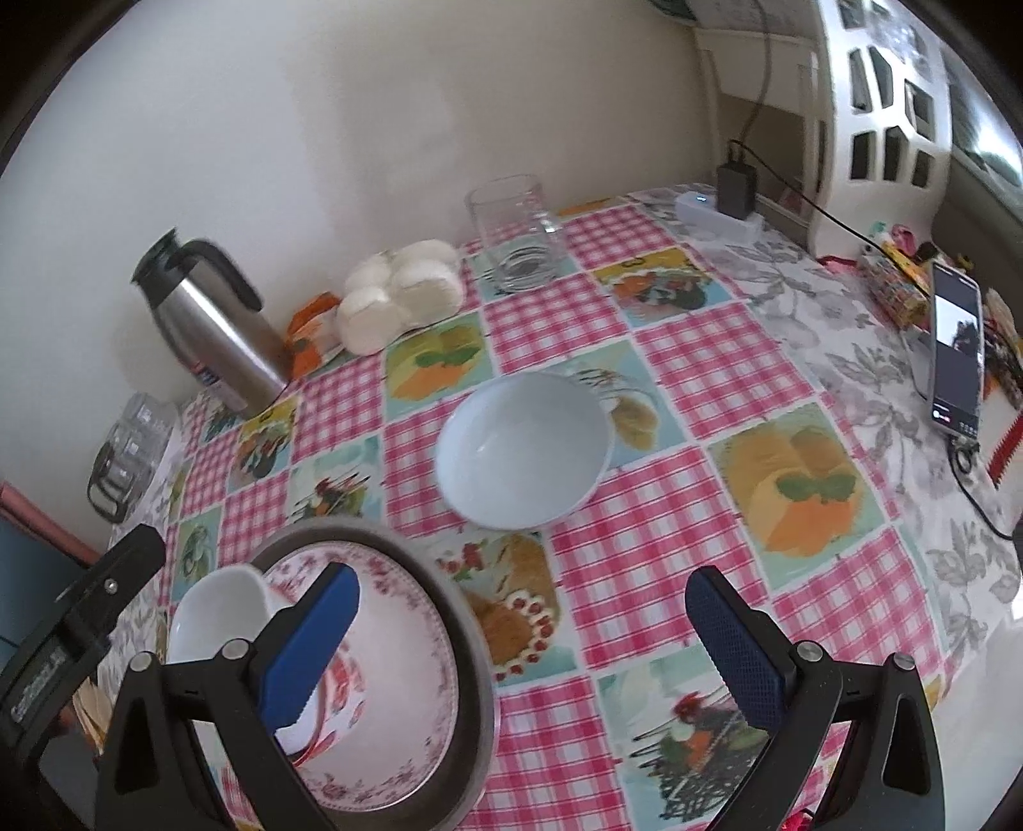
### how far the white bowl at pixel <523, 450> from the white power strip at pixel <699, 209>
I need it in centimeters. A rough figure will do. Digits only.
39

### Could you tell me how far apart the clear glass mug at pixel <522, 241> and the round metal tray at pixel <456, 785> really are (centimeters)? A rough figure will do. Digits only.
45

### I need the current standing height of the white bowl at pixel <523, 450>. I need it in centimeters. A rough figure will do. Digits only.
5

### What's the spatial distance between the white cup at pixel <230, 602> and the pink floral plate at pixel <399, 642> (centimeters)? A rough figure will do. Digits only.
11

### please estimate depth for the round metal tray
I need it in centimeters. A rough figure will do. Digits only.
15

